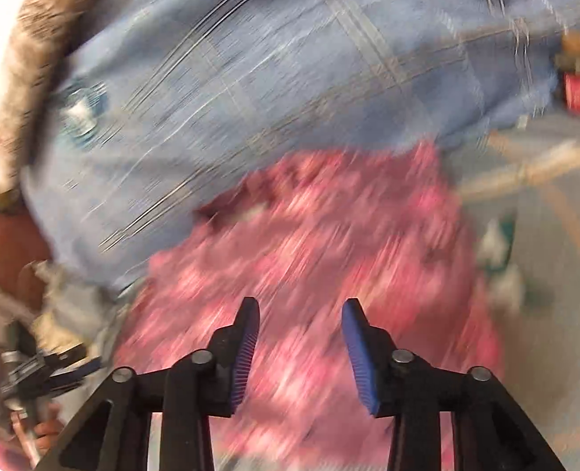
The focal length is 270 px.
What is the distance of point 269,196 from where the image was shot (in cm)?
28.0

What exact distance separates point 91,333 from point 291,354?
575 millimetres

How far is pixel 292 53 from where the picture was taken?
21.7 cm

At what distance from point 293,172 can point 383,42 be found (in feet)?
0.51

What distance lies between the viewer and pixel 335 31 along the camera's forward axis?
0.638 ft

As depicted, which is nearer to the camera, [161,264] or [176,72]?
[176,72]

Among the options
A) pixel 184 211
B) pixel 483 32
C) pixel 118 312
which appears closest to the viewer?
pixel 483 32

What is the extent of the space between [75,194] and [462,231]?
0.60 meters

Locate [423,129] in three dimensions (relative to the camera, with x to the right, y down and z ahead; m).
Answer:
(0.132, -0.104, 0.232)

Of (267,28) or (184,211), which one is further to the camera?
(184,211)

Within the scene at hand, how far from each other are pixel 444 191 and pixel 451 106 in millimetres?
99

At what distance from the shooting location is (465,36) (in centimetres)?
15.9

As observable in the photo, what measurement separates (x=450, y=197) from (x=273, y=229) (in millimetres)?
162

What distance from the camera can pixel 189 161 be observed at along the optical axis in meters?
0.31

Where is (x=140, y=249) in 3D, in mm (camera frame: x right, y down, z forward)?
(-274, 26, 445)

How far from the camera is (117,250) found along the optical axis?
0.47 meters

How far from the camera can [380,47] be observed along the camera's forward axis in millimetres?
193

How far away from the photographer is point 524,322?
106 mm

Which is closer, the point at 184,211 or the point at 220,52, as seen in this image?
the point at 220,52

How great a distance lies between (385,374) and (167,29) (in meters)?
0.34

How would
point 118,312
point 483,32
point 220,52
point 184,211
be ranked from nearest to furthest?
point 483,32, point 220,52, point 184,211, point 118,312

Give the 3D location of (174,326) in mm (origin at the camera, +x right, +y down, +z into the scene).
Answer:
(-128, 101, 273)

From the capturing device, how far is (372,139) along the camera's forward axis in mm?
252
